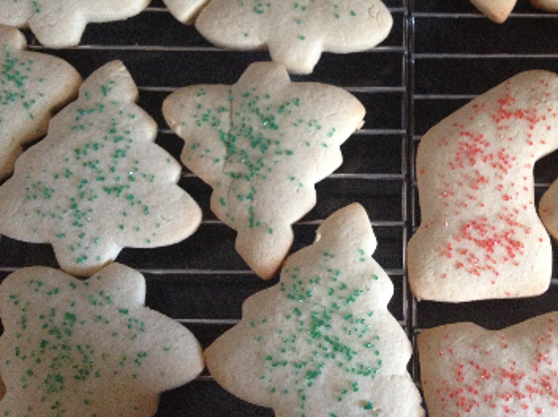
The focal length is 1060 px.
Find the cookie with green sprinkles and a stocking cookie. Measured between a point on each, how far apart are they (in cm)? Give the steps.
Cookie with green sprinkles: pixel (263, 152), depth ≈ 37.8 cm
Stocking cookie: pixel (490, 191), depth ≈ 37.6 cm
Offset in the image plane ≈ 8.2 cm
Depth offset = 37.8 - 37.6 = 0.2 cm
Total distance = sqrt(offset in the image plane^2 + depth offset^2) = sqrt(8.2^2 + 0.2^2) = 8.2 cm
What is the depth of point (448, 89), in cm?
40.9
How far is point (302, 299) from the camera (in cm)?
36.6
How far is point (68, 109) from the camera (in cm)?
38.9
